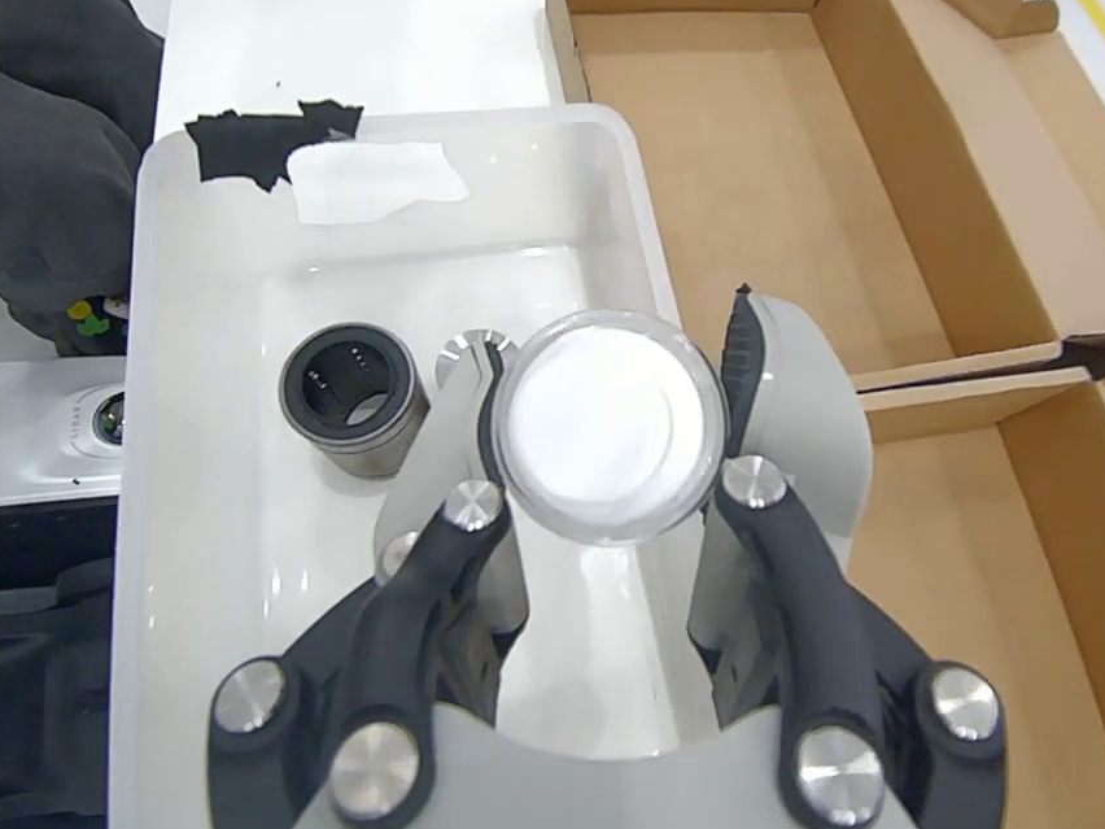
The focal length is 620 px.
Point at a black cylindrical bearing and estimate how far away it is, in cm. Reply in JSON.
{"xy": [352, 401], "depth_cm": 28.8}
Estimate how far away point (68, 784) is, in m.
0.462
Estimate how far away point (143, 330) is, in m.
0.210
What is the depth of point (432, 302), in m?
0.335
